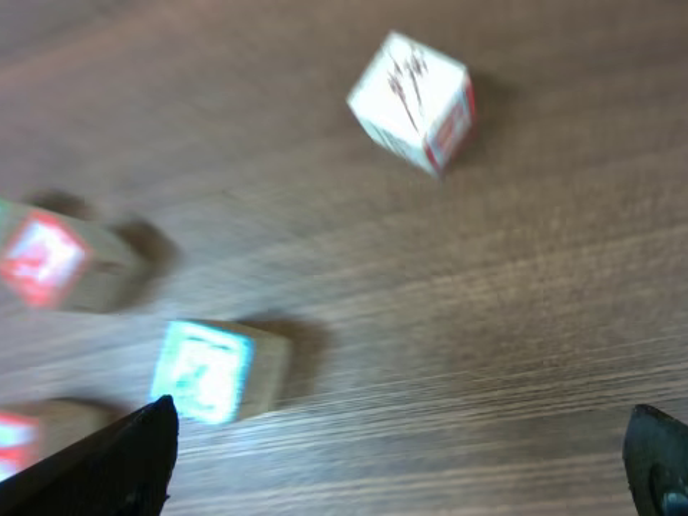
Camera distance of the cube at column 222, row 364? Use centimeters. Roughly is fine. Tell me briefly. Roughly 16 cm.
The cube at column 222, row 364 left of the gripper? yep
